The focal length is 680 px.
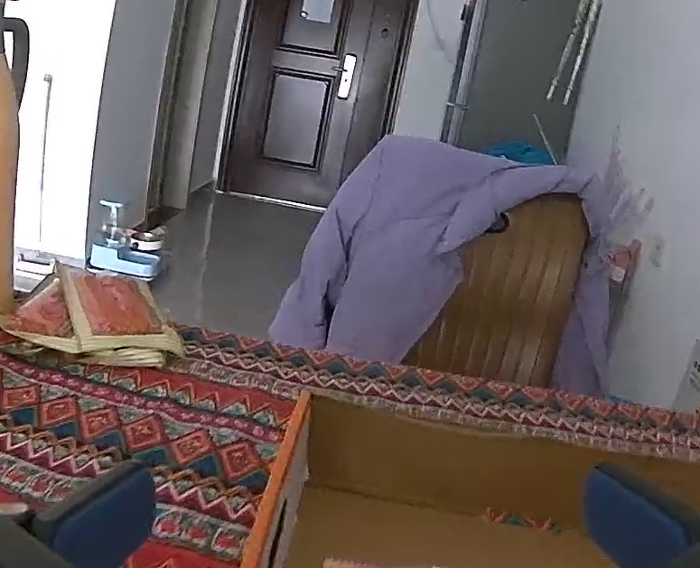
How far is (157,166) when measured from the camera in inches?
141.06

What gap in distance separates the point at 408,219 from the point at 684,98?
1182 millimetres

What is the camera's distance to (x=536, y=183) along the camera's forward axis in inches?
46.14

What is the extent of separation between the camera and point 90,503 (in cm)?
10.8

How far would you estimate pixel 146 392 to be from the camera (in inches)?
20.59

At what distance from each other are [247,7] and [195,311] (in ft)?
9.01

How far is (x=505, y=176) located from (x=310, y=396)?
86.3 centimetres

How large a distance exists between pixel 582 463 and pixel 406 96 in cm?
441.6

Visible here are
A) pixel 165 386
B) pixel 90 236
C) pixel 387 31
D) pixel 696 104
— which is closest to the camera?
pixel 165 386

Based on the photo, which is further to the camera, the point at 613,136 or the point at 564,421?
the point at 613,136

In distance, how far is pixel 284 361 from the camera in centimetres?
62.9

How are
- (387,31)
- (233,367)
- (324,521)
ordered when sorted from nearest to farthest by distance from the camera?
(324,521)
(233,367)
(387,31)

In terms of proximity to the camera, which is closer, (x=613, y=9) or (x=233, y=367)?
(x=233, y=367)

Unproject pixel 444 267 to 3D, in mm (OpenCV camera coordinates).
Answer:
(166, -29, 1181)

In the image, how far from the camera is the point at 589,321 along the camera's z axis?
1197mm

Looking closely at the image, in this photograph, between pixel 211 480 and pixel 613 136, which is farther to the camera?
pixel 613 136

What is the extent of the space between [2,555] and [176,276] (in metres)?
3.02

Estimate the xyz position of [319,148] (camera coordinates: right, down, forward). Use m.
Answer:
(-0.219, -0.957, 4.713)

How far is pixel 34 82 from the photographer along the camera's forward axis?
249.8cm

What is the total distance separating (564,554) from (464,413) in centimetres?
19.6

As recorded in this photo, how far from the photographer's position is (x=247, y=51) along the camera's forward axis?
4.55 metres

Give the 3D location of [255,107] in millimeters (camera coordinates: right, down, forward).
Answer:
(-674, -1246, 4647)

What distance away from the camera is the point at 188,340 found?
0.63 meters
